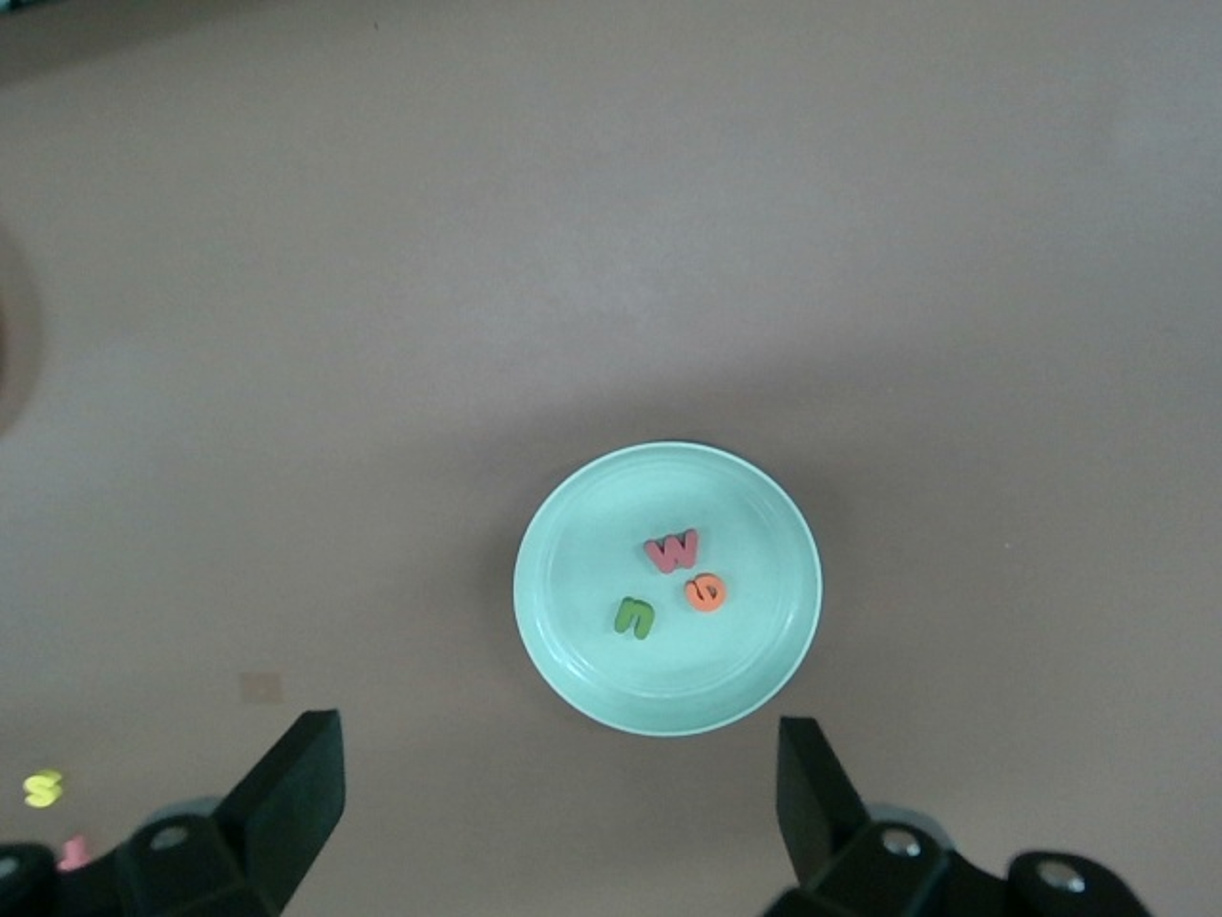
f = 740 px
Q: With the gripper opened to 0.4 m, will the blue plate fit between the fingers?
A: yep
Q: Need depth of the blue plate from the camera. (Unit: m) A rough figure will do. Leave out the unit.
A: 0.51
